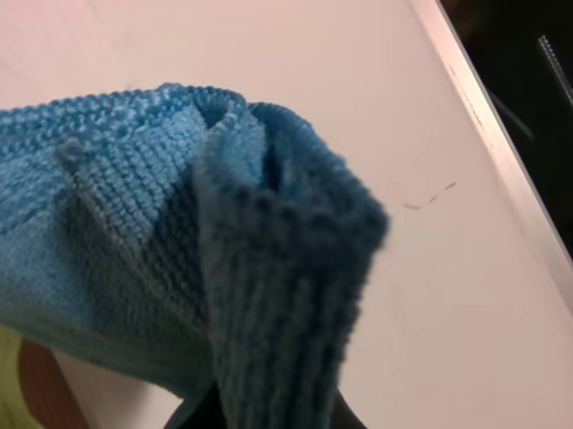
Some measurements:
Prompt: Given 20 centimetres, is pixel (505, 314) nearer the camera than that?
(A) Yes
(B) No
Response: (B)

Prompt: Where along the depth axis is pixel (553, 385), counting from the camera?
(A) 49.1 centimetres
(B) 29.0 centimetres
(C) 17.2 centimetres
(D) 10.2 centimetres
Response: (B)

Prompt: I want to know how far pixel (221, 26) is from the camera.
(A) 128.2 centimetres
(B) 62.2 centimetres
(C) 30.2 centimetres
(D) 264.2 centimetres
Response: (C)

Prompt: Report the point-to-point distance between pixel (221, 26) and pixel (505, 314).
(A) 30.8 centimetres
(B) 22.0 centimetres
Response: (A)

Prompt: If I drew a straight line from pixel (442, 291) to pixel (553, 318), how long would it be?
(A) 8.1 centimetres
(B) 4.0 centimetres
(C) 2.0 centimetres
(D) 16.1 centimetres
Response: (A)

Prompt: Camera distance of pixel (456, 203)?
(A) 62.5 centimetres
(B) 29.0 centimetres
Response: (B)

